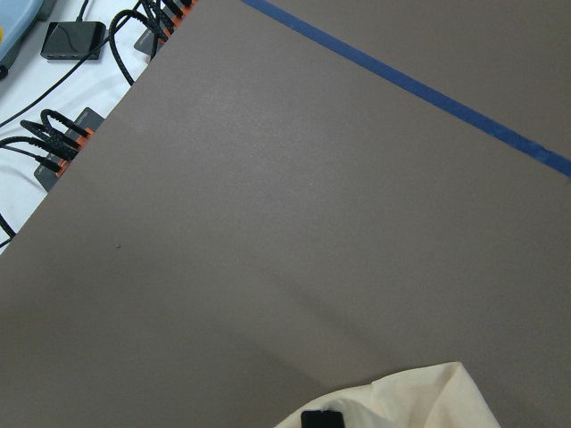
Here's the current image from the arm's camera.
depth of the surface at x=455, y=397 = 23 cm
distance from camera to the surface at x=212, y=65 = 32 cm
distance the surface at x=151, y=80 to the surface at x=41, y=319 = 20 cm
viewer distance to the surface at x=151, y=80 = 33 cm
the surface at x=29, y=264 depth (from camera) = 31 cm
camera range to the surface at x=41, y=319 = 30 cm
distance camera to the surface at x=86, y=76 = 47 cm
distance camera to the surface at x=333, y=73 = 30 cm
